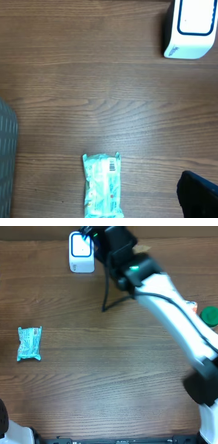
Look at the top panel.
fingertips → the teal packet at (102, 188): 31.3 centimeters
